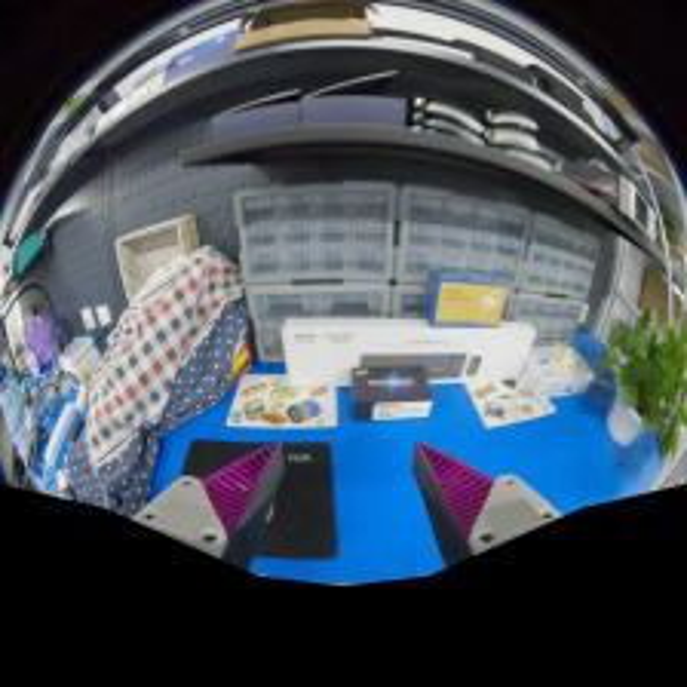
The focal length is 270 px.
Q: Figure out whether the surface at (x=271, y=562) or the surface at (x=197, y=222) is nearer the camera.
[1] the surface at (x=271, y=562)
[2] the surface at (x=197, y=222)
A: 1
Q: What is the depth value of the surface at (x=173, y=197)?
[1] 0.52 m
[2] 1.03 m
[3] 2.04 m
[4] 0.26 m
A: 1
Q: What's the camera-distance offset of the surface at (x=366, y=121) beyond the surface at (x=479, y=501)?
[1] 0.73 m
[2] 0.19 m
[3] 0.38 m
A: 2
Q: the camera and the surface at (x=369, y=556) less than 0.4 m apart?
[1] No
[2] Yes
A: 2
